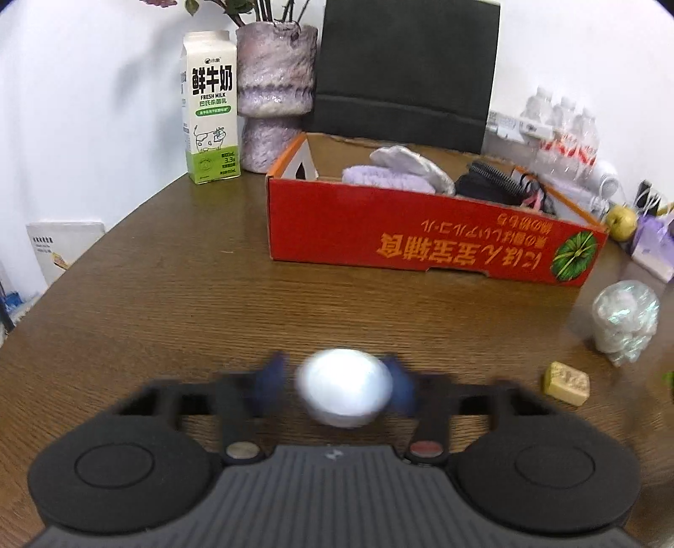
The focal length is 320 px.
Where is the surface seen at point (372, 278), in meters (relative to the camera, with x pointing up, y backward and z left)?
(0.002, -0.248, -0.029)

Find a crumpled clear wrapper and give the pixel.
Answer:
[626, 321]

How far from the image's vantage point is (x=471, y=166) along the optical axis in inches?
11.35

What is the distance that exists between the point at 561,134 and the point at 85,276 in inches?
24.76

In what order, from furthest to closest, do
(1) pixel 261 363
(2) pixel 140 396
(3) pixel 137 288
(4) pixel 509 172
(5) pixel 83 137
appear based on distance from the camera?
(5) pixel 83 137 → (4) pixel 509 172 → (3) pixel 137 288 → (1) pixel 261 363 → (2) pixel 140 396

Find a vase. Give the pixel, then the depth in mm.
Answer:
[273,97], 380 mm

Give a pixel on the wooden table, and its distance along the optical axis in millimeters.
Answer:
(168, 295), 211 millimeters

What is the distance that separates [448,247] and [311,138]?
0.862ft

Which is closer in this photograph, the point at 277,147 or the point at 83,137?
the point at 277,147

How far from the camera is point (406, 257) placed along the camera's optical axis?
0.249 meters

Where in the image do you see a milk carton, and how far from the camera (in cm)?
(210, 110), 36.4 cm

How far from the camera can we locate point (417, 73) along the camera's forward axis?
36.1cm

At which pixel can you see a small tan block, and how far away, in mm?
[567, 384], 148 mm

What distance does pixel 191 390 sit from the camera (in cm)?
8.4

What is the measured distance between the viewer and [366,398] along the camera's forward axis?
0.422ft

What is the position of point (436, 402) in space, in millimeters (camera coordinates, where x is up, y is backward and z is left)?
(-35, -83, -29)

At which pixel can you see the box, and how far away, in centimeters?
[421, 236], 23.6 centimeters

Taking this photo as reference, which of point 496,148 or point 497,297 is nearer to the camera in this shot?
point 497,297

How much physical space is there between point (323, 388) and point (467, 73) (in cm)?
44.7

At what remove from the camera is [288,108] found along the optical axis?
1.291ft

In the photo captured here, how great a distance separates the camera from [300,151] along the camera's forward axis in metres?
0.342

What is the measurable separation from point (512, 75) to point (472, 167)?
1.158ft

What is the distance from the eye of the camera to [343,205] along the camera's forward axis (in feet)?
0.730
